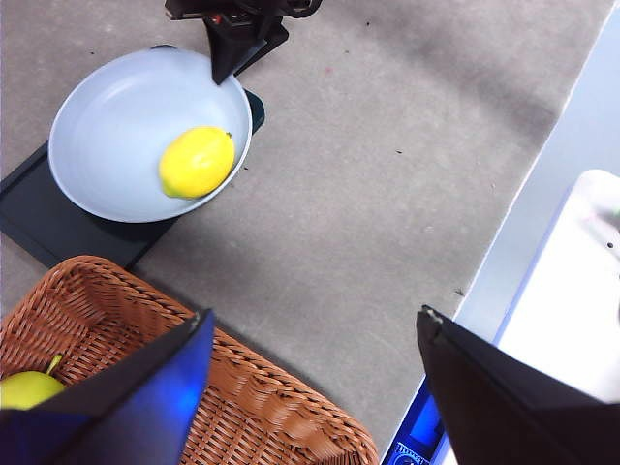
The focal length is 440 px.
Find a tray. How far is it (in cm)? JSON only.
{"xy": [40, 219], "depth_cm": 43.3}
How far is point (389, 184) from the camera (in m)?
0.46
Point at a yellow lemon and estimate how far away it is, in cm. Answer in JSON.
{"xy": [197, 161], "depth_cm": 40.6}
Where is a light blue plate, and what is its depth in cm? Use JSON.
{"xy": [106, 116], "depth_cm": 47.9}
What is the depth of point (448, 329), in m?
0.10
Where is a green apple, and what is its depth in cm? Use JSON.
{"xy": [23, 387], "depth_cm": 30.8}
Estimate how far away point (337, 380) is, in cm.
9.0
